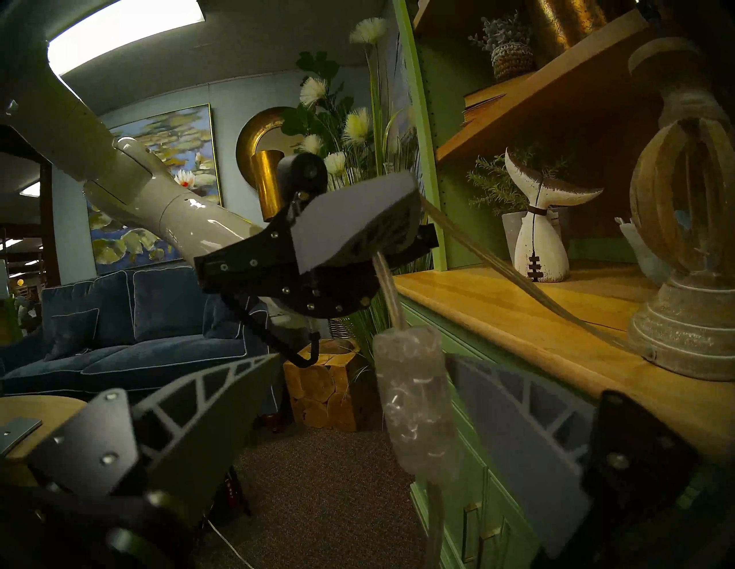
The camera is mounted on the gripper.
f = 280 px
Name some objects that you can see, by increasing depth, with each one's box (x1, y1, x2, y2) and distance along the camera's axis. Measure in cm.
white whale tail figurine: [505, 149, 603, 282]; 44.0 cm
potted green plant: [469, 11, 535, 82]; 48.8 cm
small plant woven pot: [491, 42, 535, 82]; 49.7 cm
potted green plant: [467, 143, 571, 260]; 55.4 cm
white artificial flower: [349, 17, 387, 45]; 86.6 cm
white artificial flower: [343, 107, 371, 144]; 89.3 cm
potted green plant: [281, 18, 432, 364]; 93.5 cm
white artificial flower: [324, 152, 346, 175]; 108.8 cm
white artificial flower: [300, 77, 327, 108]; 112.8 cm
wooden block stool: [284, 339, 380, 432]; 128.9 cm
white artificial flower: [299, 134, 323, 155]; 151.8 cm
blue sofa: [0, 266, 284, 415]; 165.7 cm
gold cylindrical vase: [251, 150, 285, 221]; 167.8 cm
water lily painting: [88, 105, 221, 275]; 199.5 cm
white artificial flower: [174, 169, 195, 190]; 203.3 cm
round gold wall plate: [235, 106, 289, 188]; 209.2 cm

